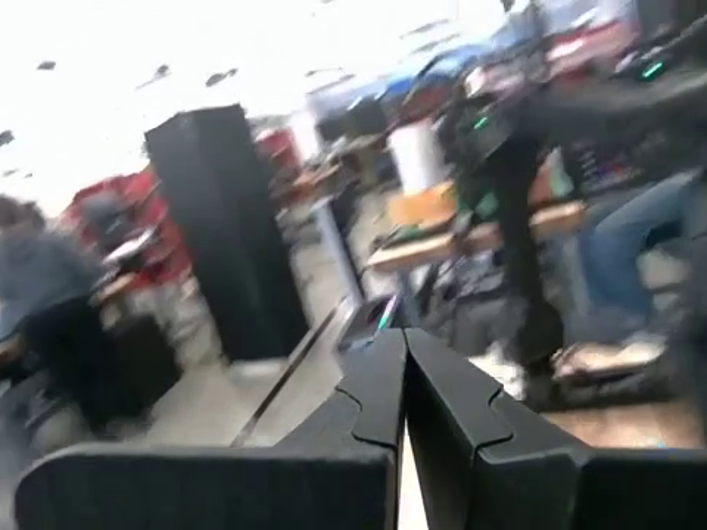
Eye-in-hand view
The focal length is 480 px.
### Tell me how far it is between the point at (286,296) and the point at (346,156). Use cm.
224

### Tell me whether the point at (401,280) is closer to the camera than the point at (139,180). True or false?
True.

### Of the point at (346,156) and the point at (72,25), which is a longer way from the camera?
point at (346,156)

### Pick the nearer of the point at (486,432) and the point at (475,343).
point at (486,432)

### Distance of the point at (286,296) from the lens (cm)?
357

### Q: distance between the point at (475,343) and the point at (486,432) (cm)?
235

